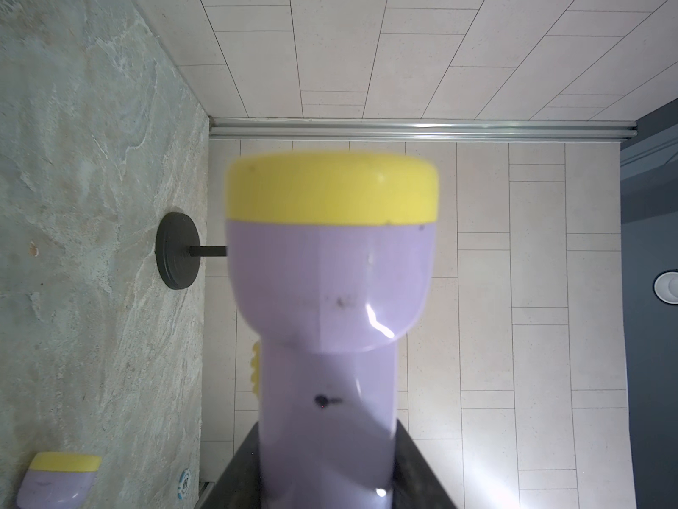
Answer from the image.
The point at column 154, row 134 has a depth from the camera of 387mm.
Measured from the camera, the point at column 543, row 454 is 629mm away.
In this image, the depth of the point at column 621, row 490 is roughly 635mm.
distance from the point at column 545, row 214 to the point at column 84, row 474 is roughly 858mm
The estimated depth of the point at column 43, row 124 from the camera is 232mm.
